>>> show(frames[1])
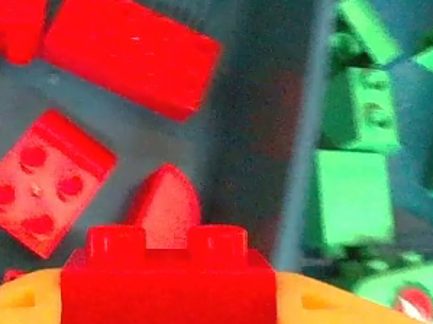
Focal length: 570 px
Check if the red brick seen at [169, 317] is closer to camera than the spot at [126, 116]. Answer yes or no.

yes

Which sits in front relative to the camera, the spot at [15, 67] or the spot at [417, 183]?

the spot at [15, 67]

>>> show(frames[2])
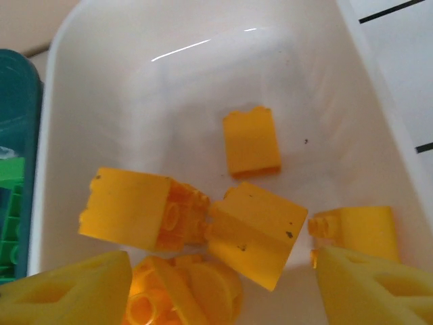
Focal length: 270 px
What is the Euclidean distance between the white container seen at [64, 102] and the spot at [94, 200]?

7.2 cm

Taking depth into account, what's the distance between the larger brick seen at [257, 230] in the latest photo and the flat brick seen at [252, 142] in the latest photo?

5.8 cm

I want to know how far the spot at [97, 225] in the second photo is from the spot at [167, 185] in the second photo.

3.6 cm

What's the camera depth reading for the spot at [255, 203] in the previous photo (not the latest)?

19.1 cm

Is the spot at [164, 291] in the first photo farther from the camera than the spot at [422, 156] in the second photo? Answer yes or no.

no

